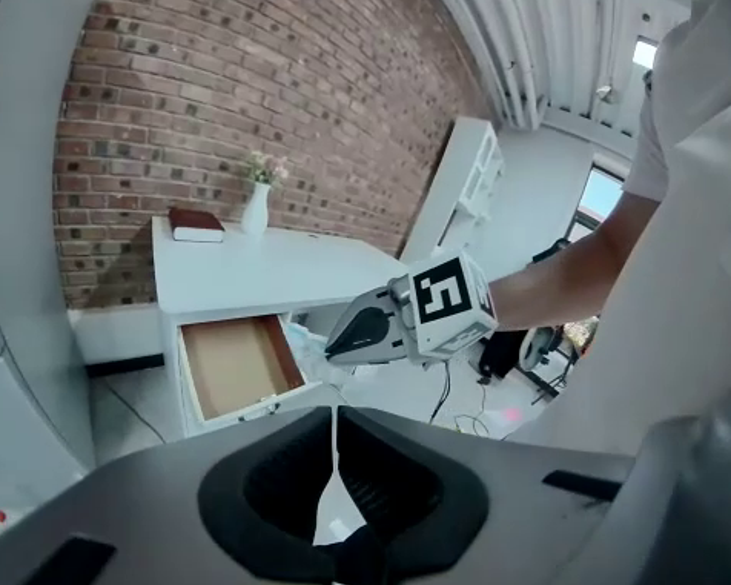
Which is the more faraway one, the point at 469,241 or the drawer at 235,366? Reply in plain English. Of the point at 469,241 and the drawer at 235,366, the one sitting further away is the point at 469,241.
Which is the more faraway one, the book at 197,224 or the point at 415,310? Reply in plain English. Of the book at 197,224 and the point at 415,310, the one sitting further away is the book at 197,224.
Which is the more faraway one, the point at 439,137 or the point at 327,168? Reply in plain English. Of the point at 439,137 and the point at 327,168, the one sitting further away is the point at 439,137.
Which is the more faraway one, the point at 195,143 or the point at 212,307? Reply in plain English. Of the point at 195,143 and the point at 212,307, the one sitting further away is the point at 195,143.
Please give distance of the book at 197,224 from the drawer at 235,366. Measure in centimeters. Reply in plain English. From the book at 197,224 to the drawer at 235,366 it is 55.6 cm.
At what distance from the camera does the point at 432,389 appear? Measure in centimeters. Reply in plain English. The camera is separated from the point at 432,389 by 208.0 cm.
